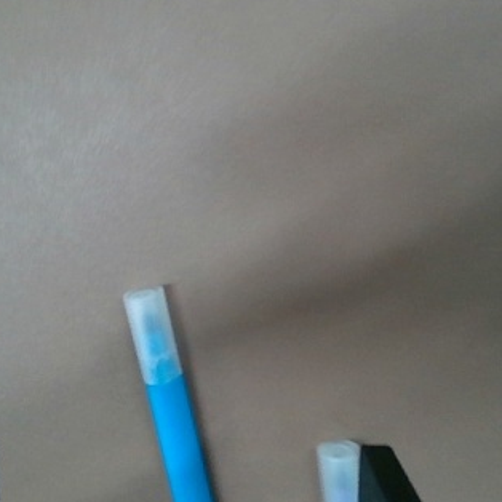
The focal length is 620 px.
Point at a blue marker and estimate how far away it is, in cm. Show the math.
Pixel: (178, 464)
Edge pixels: (158, 448), (200, 438)
Span in the image = sqrt((200 - 158)^2 + (448 - 438)^2) = 43 px
Actual span ≈ 1.7 cm
Distance = focal length * actual span / span in the image = 620 * 1.7 / 43 = 24.5 cm
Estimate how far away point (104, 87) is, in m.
0.226
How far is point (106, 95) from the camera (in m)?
0.226
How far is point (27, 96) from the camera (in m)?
0.229
